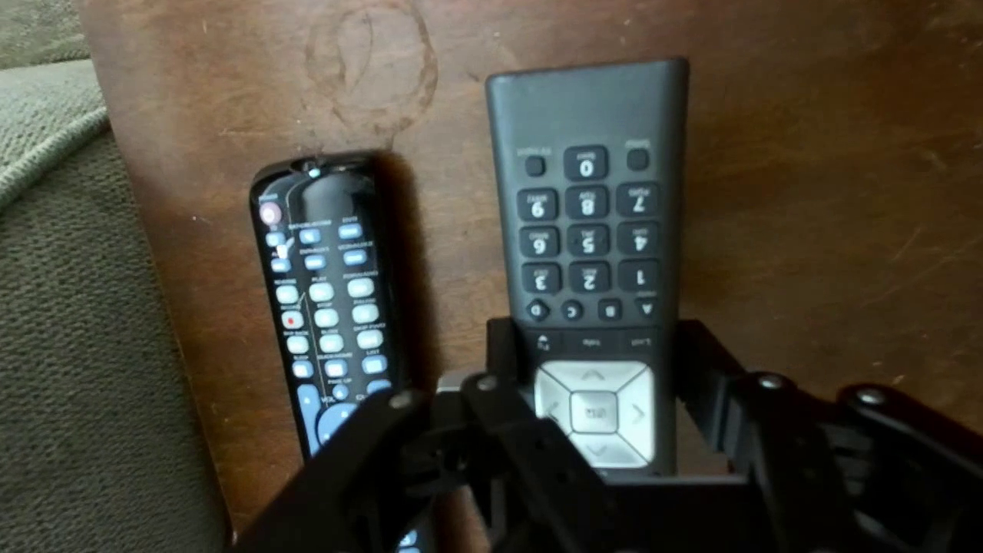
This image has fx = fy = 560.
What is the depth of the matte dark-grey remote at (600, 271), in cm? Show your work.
Actual span ≈ 4.6 cm
Edge pixels: (507, 279), (678, 265)
Span in pixels = √((678 − 507)² + (279 − 265)²) = 172 px
Distance from the camera = focal length × actual span ÷ span in pixels = 560 × 4.6 ÷ 172 = 15.0 cm
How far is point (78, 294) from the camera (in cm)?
22.3
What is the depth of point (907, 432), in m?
0.105
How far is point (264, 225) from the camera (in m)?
0.208
